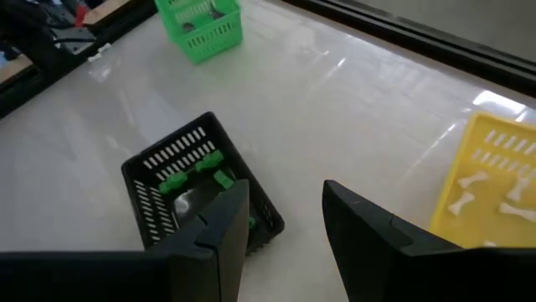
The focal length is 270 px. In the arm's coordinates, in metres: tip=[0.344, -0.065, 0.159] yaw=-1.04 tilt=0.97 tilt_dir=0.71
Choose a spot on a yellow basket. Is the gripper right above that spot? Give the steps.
Yellow basket: pixel (497, 147)
Spot straight below the gripper: (325, 268)
Gap right in the picture ≈ 0.160 m
Gap up in the picture ≈ 0.085 m
Picture right, in the arm's axes = (cos(yaw), sin(yaw)) = (cos(-1.04), sin(-1.04)) = (0.506, -0.862)
Picture up, in the arm's axes = (-sin(yaw), cos(yaw)) = (0.862, 0.506)
Move = gap right × picture right + gap up × picture up = 0.160 × (0.506, -0.862) + 0.085 × (0.862, 0.506) = (0.154, -0.095) m
New position = tip + move = (0.344, -0.065) + (0.154, -0.095) = (0.498, -0.160) m
Length of the move = √(0.154² + (-0.095)²) = 0.181 m
Lined up (within 0.02 m)? 0.181 ≥ 0.02, so no
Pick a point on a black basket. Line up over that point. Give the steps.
Black basket: pixel (173, 154)
Spot straight below the gripper: (325, 268)
Gap right in the picture ≈ -0.149 m
Gap up in the picture ≈ 0.117 m
Picture right, in the arm's axes = (cos(yaw), sin(yaw)) = (cos(-1.04), sin(-1.04)) = (0.506, -0.862)
Picture up, in the arm's axes = (-sin(yaw), cos(yaw)) = (0.862, 0.506)
Move = gap right × picture right + gap up × picture up = -0.149 × (0.506, -0.862) + 0.117 × (0.862, 0.506) = (0.025, 0.188) m
New position = tip + move = (0.344, -0.065) + (0.025, 0.188) = (0.369, 0.123) m
Length of the move = √(0.025² + 0.188²) = 0.190 m
Lined up before moving (within 0.02 m)? 0.190 ≥ 0.02, so no
